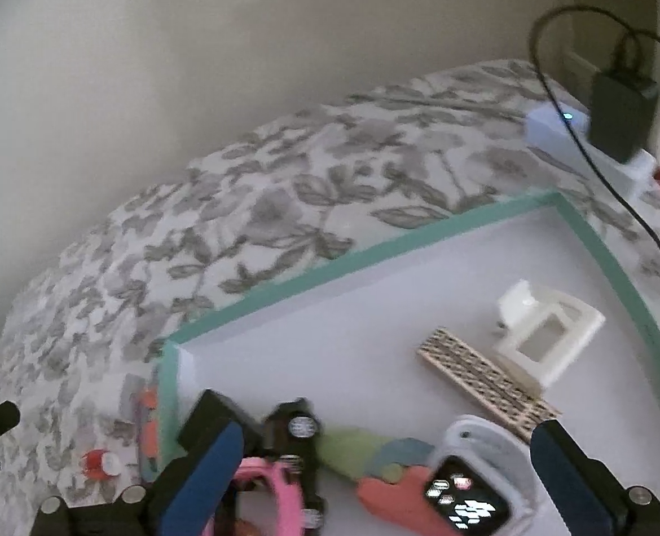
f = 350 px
please estimate depth for the point at (x=291, y=165)
(in m)
=> About 0.351 meters
From the point at (x=87, y=313), how far is the point at (x=291, y=165)? (in m)
=> About 0.319 meters
Which one is less deep in the scene, the point at (x=109, y=391) or the point at (x=280, y=145)?
=> The point at (x=109, y=391)
Please give distance of the point at (x=509, y=176) from the point at (x=146, y=123). (in m)
=> About 0.508 meters
Between the point at (x=509, y=176) and the point at (x=482, y=118), which is nearer the lens?
=> The point at (x=509, y=176)
